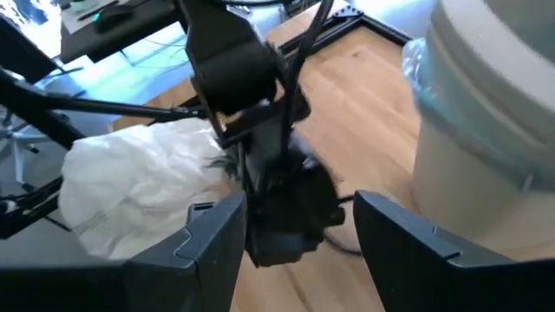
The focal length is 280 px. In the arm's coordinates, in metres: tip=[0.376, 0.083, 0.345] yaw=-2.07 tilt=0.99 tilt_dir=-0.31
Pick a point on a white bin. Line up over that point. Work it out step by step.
White bin: at (490, 130)
Going straight down, the gripper lands at: (356, 308)
Gap right in the picture ≈ 0.118 m
Gap up in the picture ≈ 0.079 m
Picture right, in the arm's axes = (cos(yaw), sin(yaw)) = (cos(-2.07), sin(-2.07)) = (-0.479, -0.878)
Picture up, in the arm's axes = (-sin(yaw), cos(yaw)) = (0.878, -0.479)
Move = gap right × picture right + gap up × picture up = 0.118 × (-0.479, -0.878) + 0.079 × (0.878, -0.479) = (0.013, -0.141) m
Target = tip + move = (0.376, 0.083) + (0.013, -0.141) = (0.389, -0.058) m
Length of the move = √(0.013² + (-0.141)²) = 0.142 m
Lined up before moving (within 0.02 m)? 0.142 ≥ 0.02, so no
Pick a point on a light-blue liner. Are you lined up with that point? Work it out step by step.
Light-blue liner: at (416, 60)
Going straight down, the gripper lands at: (356, 308)
Gap right in the picture ≈ 0.101 m
Gap up in the picture ≈ 0.189 m
Picture right, in the arm's axes = (cos(yaw), sin(yaw)) = (cos(-2.07), sin(-2.07)) = (-0.479, -0.878)
Picture up, in the arm's axes = (-sin(yaw), cos(yaw)) = (0.878, -0.479)
Move = gap right × picture right + gap up × picture up = 0.101 × (-0.479, -0.878) + 0.189 × (0.878, -0.479) = (0.118, -0.179) m
Target = tip + move = (0.376, 0.083) + (0.118, -0.179) = (0.494, -0.096) m
Length of the move = √(0.118² + (-0.179)²) = 0.214 m
Lined up (within 0.02 m)? 0.214 ≥ 0.02, so no
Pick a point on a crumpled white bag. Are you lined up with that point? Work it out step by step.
Crumpled white bag: at (130, 195)
Going straight down, the gripper lands at: (356, 308)
Gap right in the picture ≈ -0.326 m
Gap up in the picture ≈ 0.156 m
Picture right, in the arm's axes = (cos(yaw), sin(yaw)) = (cos(-2.07), sin(-2.07)) = (-0.479, -0.878)
Picture up, in the arm's axes = (-sin(yaw), cos(yaw)) = (0.878, -0.479)
Move = gap right × picture right + gap up × picture up = -0.326 × (-0.479, -0.878) + 0.156 × (0.878, -0.479) = (0.293, 0.212) m
Target = tip + move = (0.376, 0.083) + (0.293, 0.212) = (0.669, 0.295) m
Length of the move = √(0.293² + 0.212²) = 0.362 m
Lined up (within 0.02 m)? 0.362 ≥ 0.02, so no
